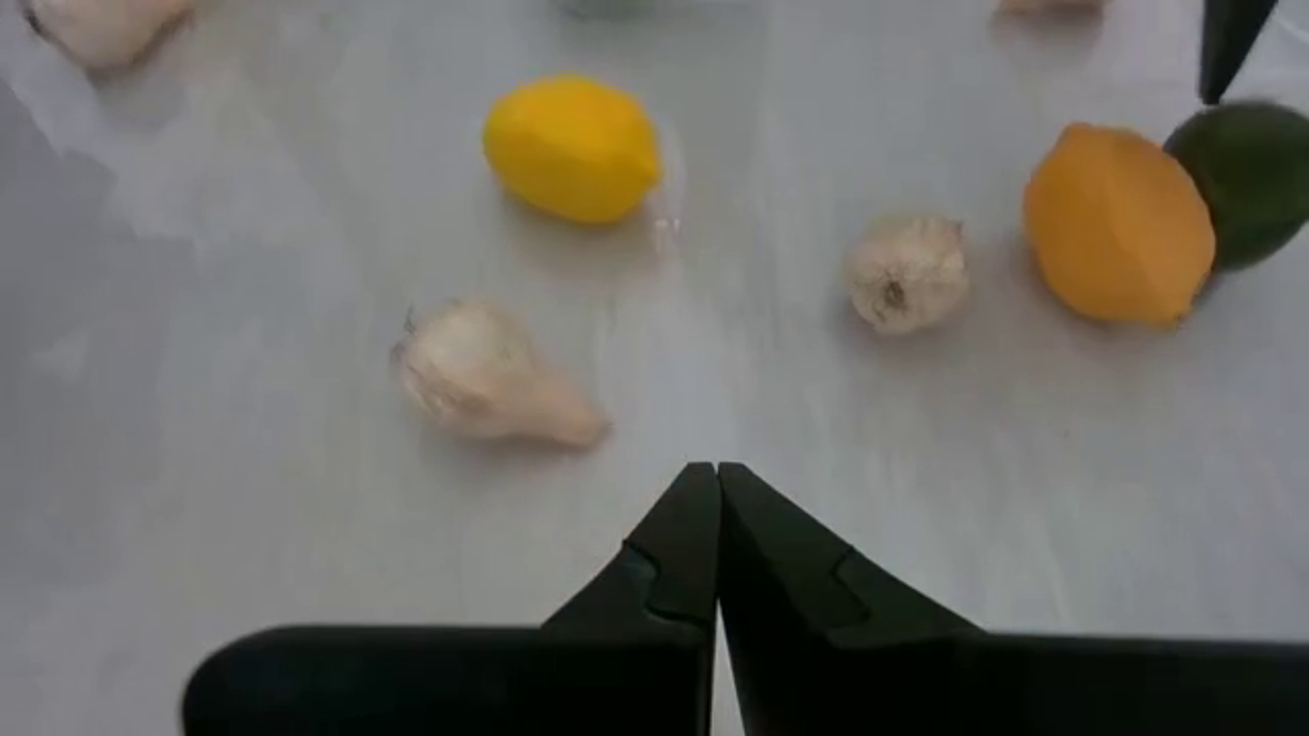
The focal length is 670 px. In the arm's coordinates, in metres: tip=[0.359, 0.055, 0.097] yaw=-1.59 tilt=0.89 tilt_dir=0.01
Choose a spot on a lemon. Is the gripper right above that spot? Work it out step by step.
Lemon: at (569, 140)
Where the gripper would land: (707, 605)
Offset right in the picture ≈ -0.044 m
Offset up in the picture ≈ 0.145 m
Picture right, in the arm's axes = (cos(yaw), sin(yaw)) = (cos(-1.59), sin(-1.59)) = (-0.019, -1.000)
Picture up, in the arm's axes = (-sin(yaw), cos(yaw)) = (1.000, -0.019)
Move = offset right * picture right + offset up * picture up = -0.044 * (-0.019, -1.000) + 0.145 * (1.000, -0.019) = (0.146, 0.041) m
Target = tip + move = (0.359, 0.055) + (0.146, 0.041) = (0.505, 0.096) m
Distance to move = sqrt(0.146^2 + 0.041^2) = 0.152 m
Lined up (within 0.02 m)? 0.152 >= 0.02, so no
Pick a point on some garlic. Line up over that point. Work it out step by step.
Garlic: at (475, 375)
Where the gripper would land: (707, 605)
Offset right in the picture ≈ -0.066 m
Offset up in the picture ≈ 0.057 m
Picture right, in the arm's axes = (cos(yaw), sin(yaw)) = (cos(-1.59), sin(-1.59)) = (-0.019, -1.000)
Picture up, in the arm's axes = (-sin(yaw), cos(yaw)) = (1.000, -0.019)
Move = offset right * picture right + offset up * picture up = -0.066 * (-0.019, -1.000) + 0.057 * (1.000, -0.019) = (0.058, 0.065) m
Target = tip + move = (0.359, 0.055) + (0.058, 0.065) = (0.417, 0.120) m
Distance to move = sqrt(0.058^2 + 0.065^2) = 0.087 m
Lined up before moving (within 0.02 m)? 0.087 >= 0.02, so no
